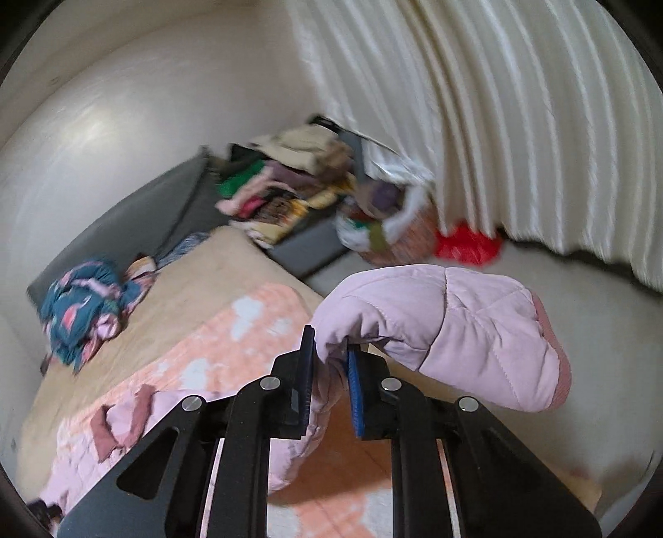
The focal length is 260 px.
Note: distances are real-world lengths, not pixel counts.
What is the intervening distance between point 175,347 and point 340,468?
0.554 m

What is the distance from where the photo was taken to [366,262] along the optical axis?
152.1 centimetres

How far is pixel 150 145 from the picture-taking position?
1.509m

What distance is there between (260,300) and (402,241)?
0.853m

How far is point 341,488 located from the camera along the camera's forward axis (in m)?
0.194

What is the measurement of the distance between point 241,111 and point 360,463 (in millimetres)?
2392

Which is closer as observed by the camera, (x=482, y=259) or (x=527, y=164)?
(x=527, y=164)

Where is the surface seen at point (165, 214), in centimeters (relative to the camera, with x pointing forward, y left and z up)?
(157.9, 123.3, 42.8)

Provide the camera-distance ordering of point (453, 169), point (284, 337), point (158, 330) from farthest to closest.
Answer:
point (453, 169)
point (158, 330)
point (284, 337)

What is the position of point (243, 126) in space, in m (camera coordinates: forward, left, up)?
(1.849, 0.755, 1.250)

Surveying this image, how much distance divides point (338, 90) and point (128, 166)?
174.5 cm

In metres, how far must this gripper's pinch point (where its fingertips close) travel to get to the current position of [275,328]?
0.387

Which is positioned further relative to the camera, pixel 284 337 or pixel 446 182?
pixel 446 182

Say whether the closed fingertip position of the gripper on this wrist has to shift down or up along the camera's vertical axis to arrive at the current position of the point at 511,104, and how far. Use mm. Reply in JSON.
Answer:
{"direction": "up", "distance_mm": 698}

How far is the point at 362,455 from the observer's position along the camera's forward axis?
0.729 feet

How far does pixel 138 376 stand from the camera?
0.503 m

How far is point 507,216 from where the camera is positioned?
987 mm

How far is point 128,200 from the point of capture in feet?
4.878

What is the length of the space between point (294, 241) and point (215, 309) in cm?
86.6

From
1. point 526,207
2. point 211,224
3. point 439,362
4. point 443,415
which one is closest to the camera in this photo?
point 443,415

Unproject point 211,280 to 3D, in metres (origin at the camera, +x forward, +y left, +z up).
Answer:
(0.878, 0.444, -0.034)

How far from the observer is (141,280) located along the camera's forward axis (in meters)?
1.178

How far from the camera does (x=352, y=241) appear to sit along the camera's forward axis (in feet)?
4.417

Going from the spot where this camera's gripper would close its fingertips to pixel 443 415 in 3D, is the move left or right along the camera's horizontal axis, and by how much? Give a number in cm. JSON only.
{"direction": "right", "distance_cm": 3.3}

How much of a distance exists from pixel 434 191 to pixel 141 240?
1984mm

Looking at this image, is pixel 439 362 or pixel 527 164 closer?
pixel 439 362

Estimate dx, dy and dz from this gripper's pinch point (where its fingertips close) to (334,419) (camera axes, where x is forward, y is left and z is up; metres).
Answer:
(0.145, -0.004, -0.145)
